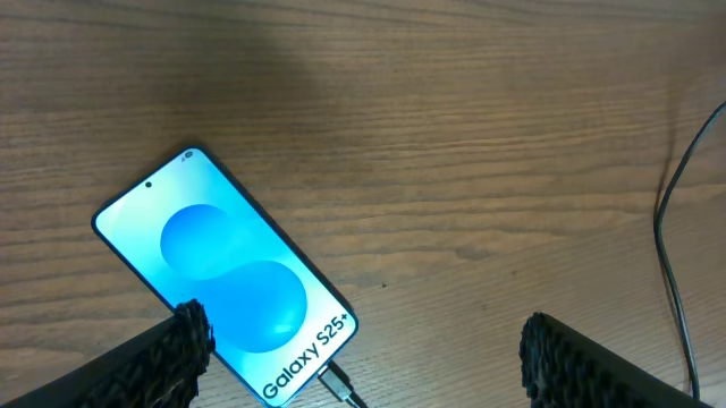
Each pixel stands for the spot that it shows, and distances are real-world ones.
Euclidean the spot at (271, 205)–the spot at (356, 44): 137 millimetres
farther object (the spot at (356, 44) | the spot at (275, 253)): the spot at (356, 44)
nearer to lens (the spot at (23, 292) / the spot at (454, 282)): the spot at (23, 292)
depth of the spot at (429, 271): 271 millimetres
measured depth of the spot at (352, 18): 279 millimetres
